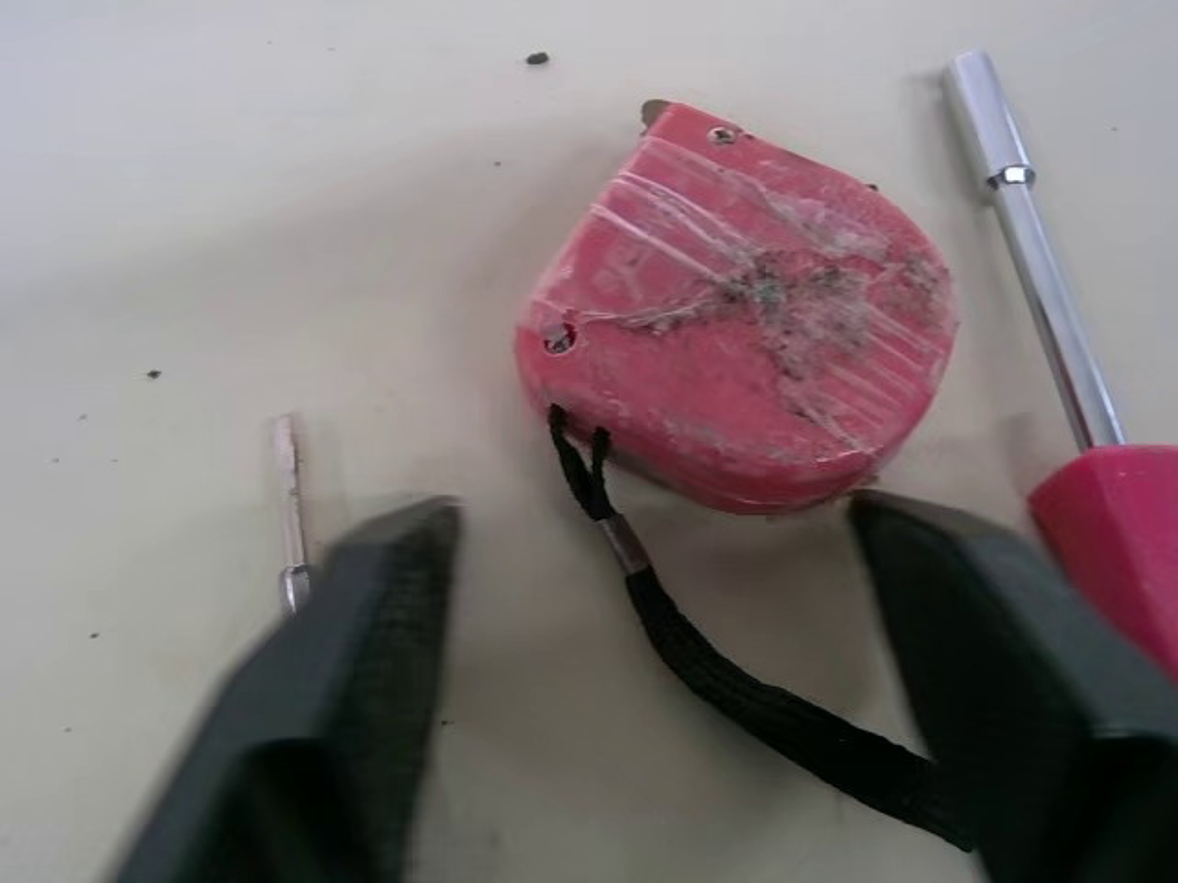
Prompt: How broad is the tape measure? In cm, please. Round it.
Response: 6

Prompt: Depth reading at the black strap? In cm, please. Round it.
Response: 9

